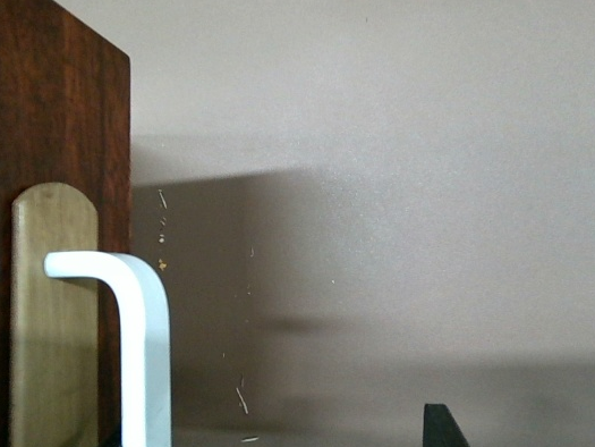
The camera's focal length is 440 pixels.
- Which object, the spot at column 13, row 356 or the spot at column 214, row 368, has more distance to the camera? Format: JSON
- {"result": "spot at column 214, row 368"}
- Tell me whether the handle at column 144, row 361 is closer to the camera than the spot at column 325, row 209. Format: JSON
- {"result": true}
- Estimate depth: the spot at column 3, row 53. Measure in metres. Format: JSON
- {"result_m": 0.137}
- How far is the spot at column 228, row 22 from where the picture was taken (metres)? Format: JSON
- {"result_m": 0.304}
- I need to know: is the spot at column 251, row 426 over 0.5 m from the camera? Format: JSON
- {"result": false}
- What is the direct line distance between the spot at column 13, row 356 and the handle at column 144, row 361 (metres)? Format: JSON
- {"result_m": 0.039}
